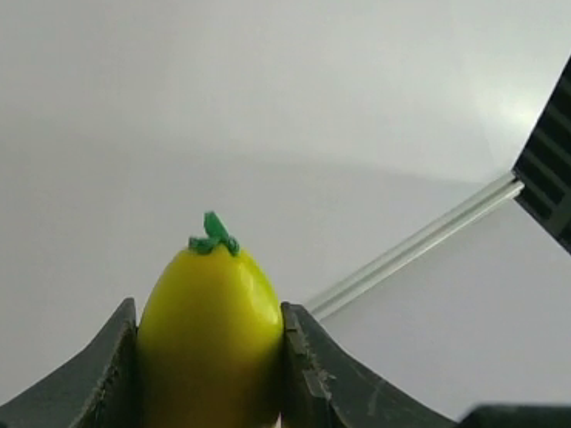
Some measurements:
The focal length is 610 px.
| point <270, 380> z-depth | 0.12 m |
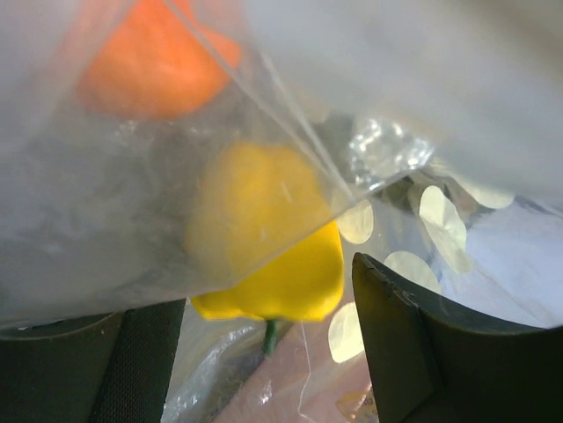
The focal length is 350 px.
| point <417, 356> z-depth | 0.08 m |
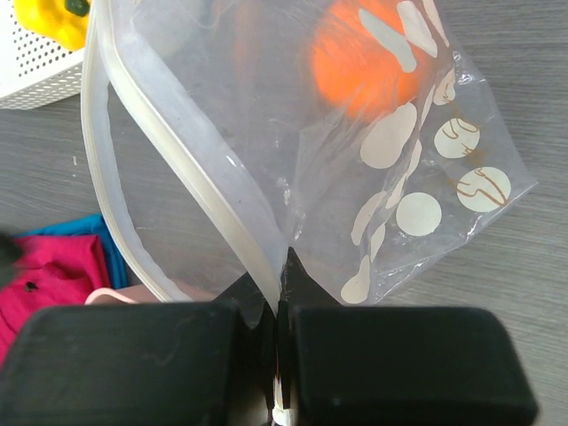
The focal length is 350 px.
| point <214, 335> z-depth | 0.03 m |
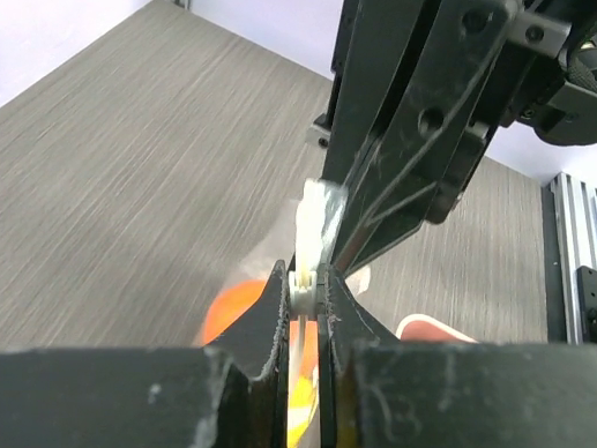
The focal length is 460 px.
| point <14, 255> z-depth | 0.43 m |
